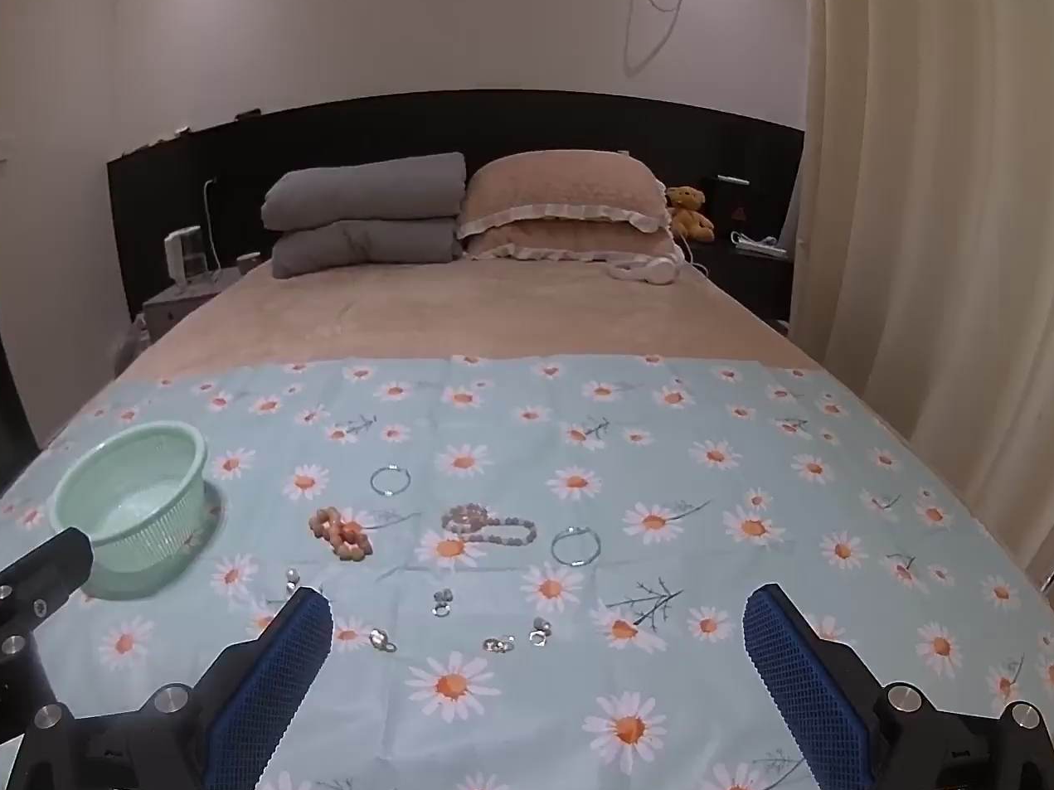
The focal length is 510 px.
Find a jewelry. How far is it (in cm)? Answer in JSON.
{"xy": [465, 519], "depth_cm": 50.6}
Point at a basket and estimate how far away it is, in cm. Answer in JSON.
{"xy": [133, 492], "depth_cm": 49.5}
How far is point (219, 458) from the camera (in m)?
0.579
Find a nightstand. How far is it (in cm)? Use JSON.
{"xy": [166, 309], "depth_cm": 150.4}
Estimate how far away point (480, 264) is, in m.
1.467
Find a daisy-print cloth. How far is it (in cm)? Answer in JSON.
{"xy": [613, 788], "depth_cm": 28.3}
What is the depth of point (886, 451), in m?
0.651
